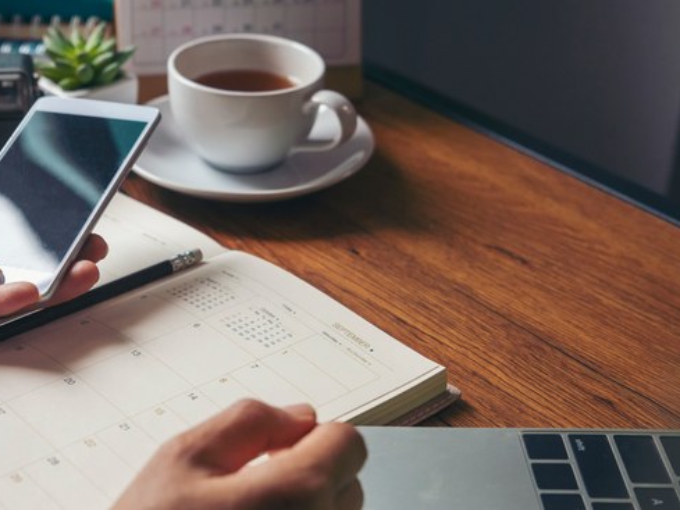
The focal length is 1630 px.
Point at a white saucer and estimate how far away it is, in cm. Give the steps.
Position in the image: (259, 185)
Edges: (134, 166), (365, 163)
Apparent size = sqrt((365 - 134)**2 + (166 - 163)**2) = 231 px
Actual size ~ 13.7 cm
Distance from the camera = focal length * actual size / apparent size = 1630 * 13.7 / 231 = 96.7 cm
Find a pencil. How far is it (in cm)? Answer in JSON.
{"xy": [34, 318], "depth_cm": 81.1}
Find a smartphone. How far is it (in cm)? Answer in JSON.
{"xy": [49, 188], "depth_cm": 86.0}
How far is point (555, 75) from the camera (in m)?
1.179
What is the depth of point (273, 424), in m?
0.680
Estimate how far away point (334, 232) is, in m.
0.921
